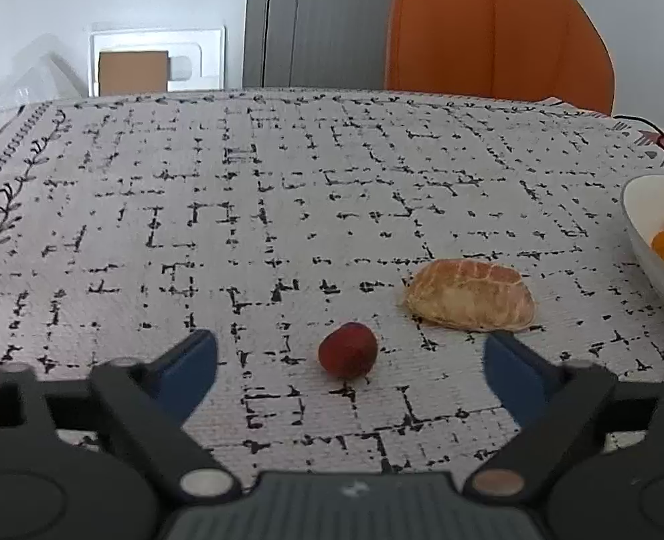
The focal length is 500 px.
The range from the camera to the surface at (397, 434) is 0.19 meters.
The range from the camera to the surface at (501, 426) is 0.20 meters.
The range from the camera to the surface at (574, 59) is 0.77 meters.
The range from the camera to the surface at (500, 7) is 0.75 meters.
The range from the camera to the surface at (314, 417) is 0.20 meters.
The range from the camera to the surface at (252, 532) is 0.05 meters.
